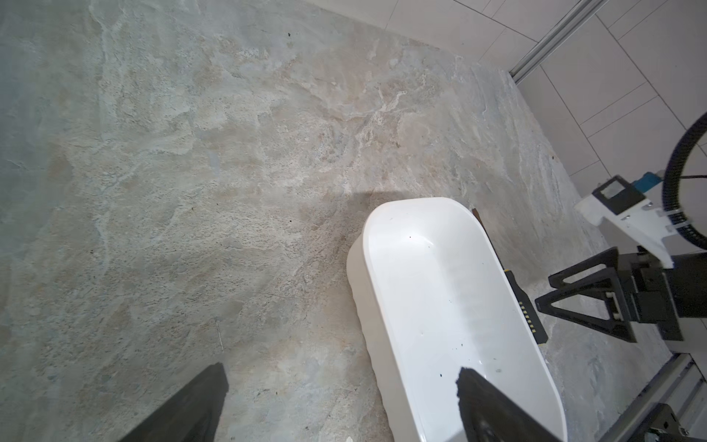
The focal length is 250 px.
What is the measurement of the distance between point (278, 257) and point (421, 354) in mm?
170

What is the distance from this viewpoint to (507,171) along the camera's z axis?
466mm

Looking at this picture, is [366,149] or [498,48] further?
[498,48]

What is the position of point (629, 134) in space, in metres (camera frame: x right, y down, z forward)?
(0.655, -0.196, 0.576)

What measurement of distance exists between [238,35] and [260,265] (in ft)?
0.932

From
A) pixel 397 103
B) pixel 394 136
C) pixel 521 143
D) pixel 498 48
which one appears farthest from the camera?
pixel 498 48

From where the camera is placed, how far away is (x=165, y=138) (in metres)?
0.232

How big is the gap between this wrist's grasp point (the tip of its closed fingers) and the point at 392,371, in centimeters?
10.9

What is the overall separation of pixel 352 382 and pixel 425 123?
0.372 meters

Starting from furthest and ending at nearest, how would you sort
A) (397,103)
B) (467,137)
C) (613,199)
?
(467,137) → (397,103) → (613,199)

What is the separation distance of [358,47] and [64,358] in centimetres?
48.5

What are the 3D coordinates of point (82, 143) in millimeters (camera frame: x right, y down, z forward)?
(-220, -62, 203)

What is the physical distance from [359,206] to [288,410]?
0.194 metres

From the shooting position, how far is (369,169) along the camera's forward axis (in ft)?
1.061

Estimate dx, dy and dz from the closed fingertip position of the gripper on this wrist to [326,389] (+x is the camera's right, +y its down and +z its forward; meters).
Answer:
(-0.019, 0.080, 0.112)

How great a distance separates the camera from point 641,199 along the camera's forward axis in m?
0.251

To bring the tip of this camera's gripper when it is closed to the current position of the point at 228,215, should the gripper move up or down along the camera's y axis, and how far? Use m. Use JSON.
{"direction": "up", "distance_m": 0.057}

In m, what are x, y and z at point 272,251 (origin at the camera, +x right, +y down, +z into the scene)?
(-0.072, 0.025, 0.233)

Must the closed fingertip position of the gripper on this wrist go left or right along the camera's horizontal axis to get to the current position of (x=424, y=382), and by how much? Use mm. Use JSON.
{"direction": "right", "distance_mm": 74}

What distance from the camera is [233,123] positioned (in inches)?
10.52

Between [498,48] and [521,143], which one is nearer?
[521,143]

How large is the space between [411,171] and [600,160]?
0.607 m

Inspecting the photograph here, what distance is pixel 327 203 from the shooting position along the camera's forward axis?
0.277 meters

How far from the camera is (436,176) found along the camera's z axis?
375 mm

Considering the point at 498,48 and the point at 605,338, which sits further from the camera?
the point at 498,48

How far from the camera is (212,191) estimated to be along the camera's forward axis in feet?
0.759

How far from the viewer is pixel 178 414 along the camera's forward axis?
0.064 metres
